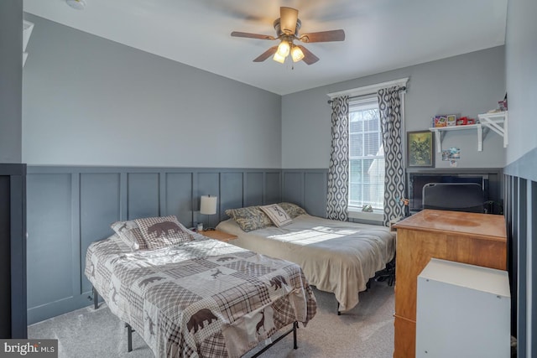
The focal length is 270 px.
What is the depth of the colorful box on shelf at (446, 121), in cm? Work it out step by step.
Edges: (432, 121), (456, 120)
Real size ≈ 30.8 cm
Size in the image = √((456 - 432)² + (121 - 120)²) = 24 px
Depth = focal length × real size / size in the image = 270 × 30.8 / 24 = 346.5 cm
